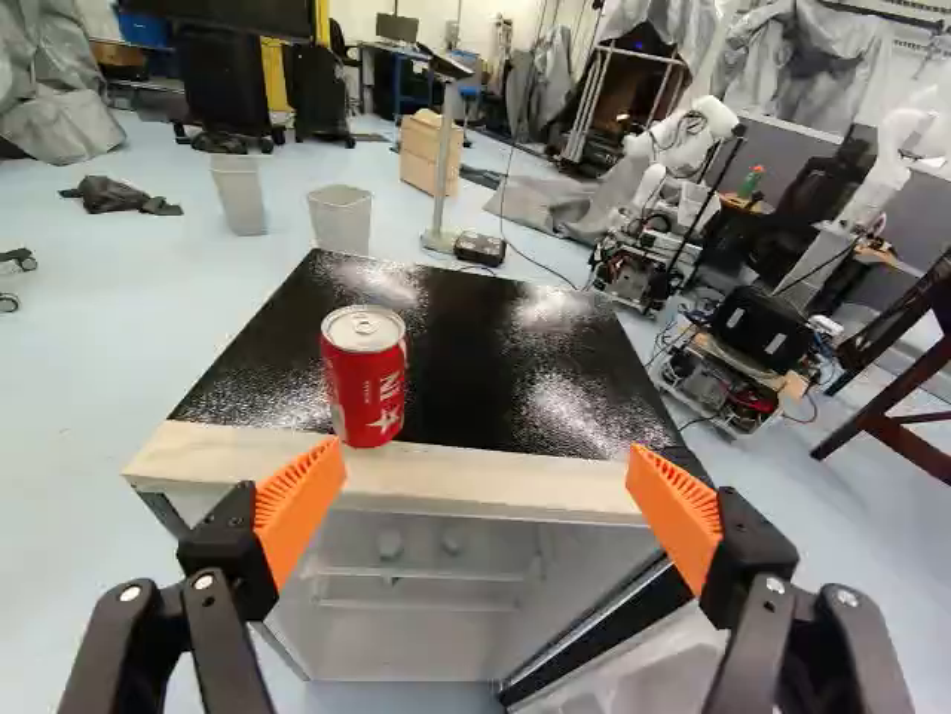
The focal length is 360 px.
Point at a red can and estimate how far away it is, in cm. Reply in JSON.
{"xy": [364, 377], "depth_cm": 26.0}
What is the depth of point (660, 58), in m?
3.615
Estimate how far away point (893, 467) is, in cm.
165.4
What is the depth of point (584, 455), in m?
0.333
